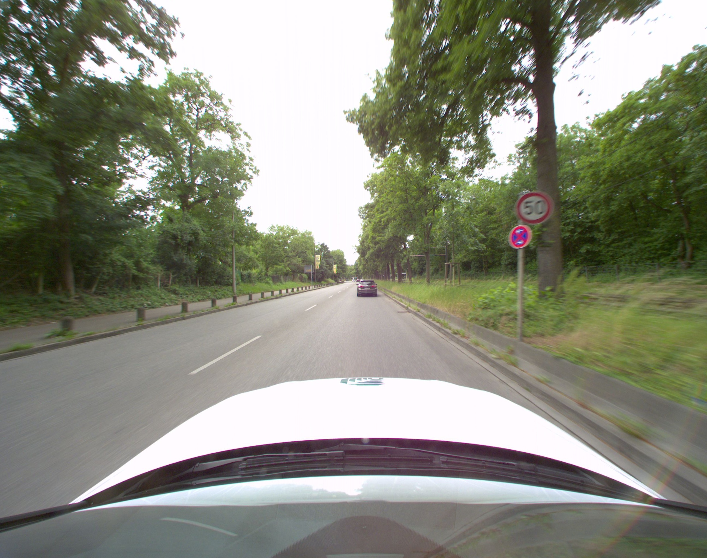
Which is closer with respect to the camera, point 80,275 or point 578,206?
point 80,275

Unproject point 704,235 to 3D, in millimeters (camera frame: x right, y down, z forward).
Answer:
(19490, -2337, 14897)

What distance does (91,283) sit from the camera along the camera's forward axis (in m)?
14.2

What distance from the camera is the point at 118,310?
1285cm

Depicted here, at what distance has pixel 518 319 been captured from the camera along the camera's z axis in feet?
19.6

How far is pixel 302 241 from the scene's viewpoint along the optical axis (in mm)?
67073

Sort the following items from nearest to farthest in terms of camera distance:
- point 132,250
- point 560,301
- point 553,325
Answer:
point 553,325, point 560,301, point 132,250

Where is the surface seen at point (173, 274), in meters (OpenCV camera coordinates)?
(-13.93, -0.25, 19.92)

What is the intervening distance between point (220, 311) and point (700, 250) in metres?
27.2

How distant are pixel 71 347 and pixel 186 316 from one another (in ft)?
16.8

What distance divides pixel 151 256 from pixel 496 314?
21.7 m

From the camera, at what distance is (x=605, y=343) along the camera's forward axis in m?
3.91

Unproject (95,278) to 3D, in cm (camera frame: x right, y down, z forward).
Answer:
(-1338, 4, 1348)

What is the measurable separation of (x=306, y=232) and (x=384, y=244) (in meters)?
48.9

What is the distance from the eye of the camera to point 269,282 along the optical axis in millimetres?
35965

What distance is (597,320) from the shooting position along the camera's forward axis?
386 centimetres

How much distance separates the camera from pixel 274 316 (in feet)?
36.1

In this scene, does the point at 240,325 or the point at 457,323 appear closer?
the point at 457,323

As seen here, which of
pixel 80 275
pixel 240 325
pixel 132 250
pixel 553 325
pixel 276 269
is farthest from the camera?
pixel 276 269

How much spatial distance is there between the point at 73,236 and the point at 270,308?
9.60m

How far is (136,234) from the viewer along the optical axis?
52.1ft

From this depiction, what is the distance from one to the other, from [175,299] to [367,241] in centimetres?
1863

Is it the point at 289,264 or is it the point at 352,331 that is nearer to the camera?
the point at 352,331
